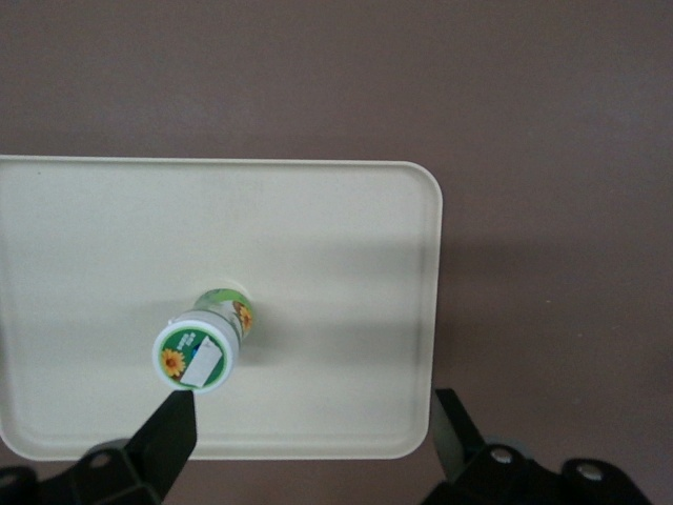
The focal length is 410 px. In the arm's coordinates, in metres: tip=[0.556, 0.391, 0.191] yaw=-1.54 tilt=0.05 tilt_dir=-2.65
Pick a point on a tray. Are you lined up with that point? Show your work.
Tray: pixel (347, 253)
Where the gripper would land: (326, 275)
Error right in the image ≈ 0.019 m
Error up in the image ≈ 0.019 m
Image right, in the arm's axes = (cos(yaw), sin(yaw)) = (cos(-1.54), sin(-1.54)) = (0.031, -1.000)
Image up, in the arm's axes = (-sin(yaw), cos(yaw)) = (1.000, 0.031)
Move = error right · image right + error up · image up = 0.019 · (0.031, -1.000) + 0.019 · (1.000, 0.031) = (0.020, -0.018) m
Goal = tip + move = (0.556, 0.391) + (0.020, -0.018) = (0.576, 0.373) m
Distance to move = √(0.020² + (-0.018)²) = 0.027 m
Lined up (within 0.02 m)? 0.027 ≥ 0.02, so no
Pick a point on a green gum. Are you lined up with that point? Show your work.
Green gum: pixel (201, 350)
Where the gripper would land: (326, 275)
Error right in the image ≈ -0.082 m
Error up in the image ≈ -0.030 m
Image right, in the arm's axes = (cos(yaw), sin(yaw)) = (cos(-1.54), sin(-1.54)) = (0.031, -1.000)
Image up, in the arm's axes = (-sin(yaw), cos(yaw)) = (1.000, 0.031)
Move = error right · image right + error up · image up = -0.082 · (0.031, -1.000) + (-0.030) · (1.000, 0.031) = (-0.033, 0.081) m
Goal = tip + move = (0.556, 0.391) + (-0.033, 0.081) = (0.523, 0.472) m
Distance to move = √((-0.033)² + 0.081²) = 0.087 m
Lined up (within 0.02 m)? 0.087 ≥ 0.02, so no
